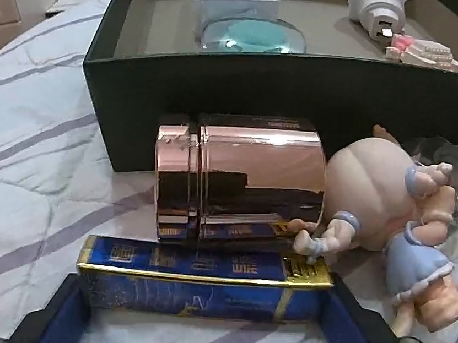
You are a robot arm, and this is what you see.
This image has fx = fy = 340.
Check whether the width of the rose-gold tin is under 7 cm. (Y/N) Answer: Y
depth from camera for the rose-gold tin
Tell me briefly. Answer: Maybe 10 cm.
How far back from the lens is the blue box? Tell me briefly. Answer: Roughly 10 cm from the viewpoint.
how far away is the rose-gold tin located at (230, 176) from the blue box located at (123, 273)
Answer in a sentence. Answer: That's roughly 4 cm.
